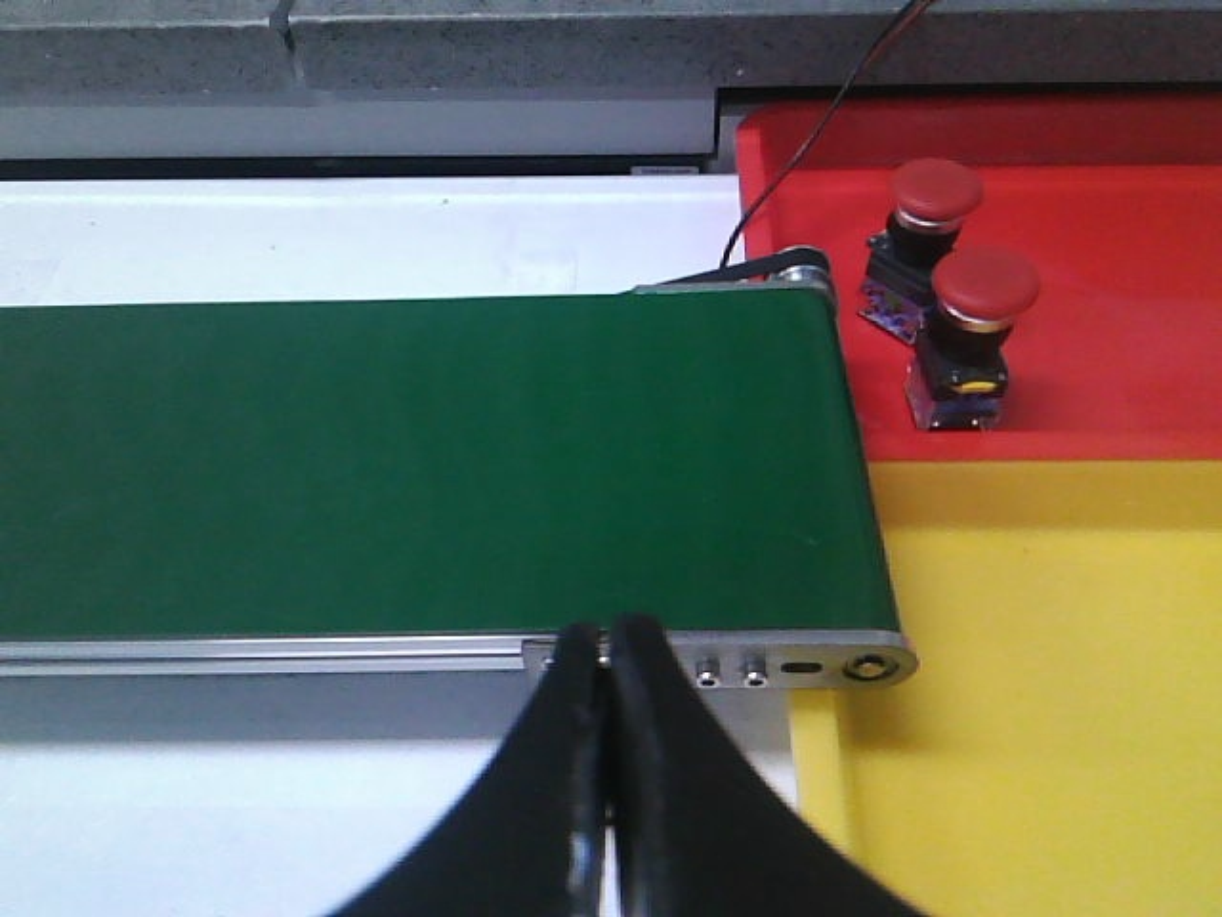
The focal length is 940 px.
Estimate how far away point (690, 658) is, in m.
0.275
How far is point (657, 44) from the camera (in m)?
0.478
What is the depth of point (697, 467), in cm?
31.3
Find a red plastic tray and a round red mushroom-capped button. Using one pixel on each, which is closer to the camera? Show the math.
Red plastic tray: pixel (1100, 182), depth ≈ 51.5 cm
Round red mushroom-capped button: pixel (936, 190), depth ≈ 39.3 cm
Compare the depths: 39.3 < 51.5
Closer: round red mushroom-capped button
